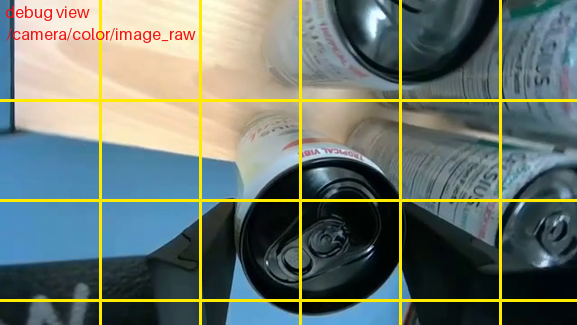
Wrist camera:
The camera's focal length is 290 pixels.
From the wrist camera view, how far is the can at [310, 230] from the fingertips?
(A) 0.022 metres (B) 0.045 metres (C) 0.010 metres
A
